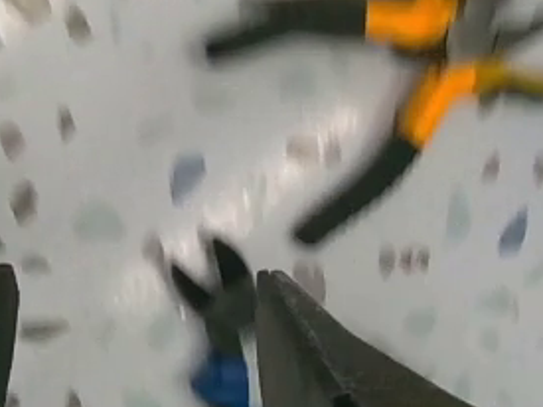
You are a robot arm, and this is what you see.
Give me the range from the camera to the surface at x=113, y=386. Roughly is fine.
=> 29 cm
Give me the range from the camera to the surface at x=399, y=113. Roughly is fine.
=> 32 cm
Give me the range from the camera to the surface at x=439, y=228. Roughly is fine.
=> 33 cm
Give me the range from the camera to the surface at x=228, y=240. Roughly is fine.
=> 30 cm
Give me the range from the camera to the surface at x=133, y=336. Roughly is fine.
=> 29 cm
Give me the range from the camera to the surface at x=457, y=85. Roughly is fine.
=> 31 cm
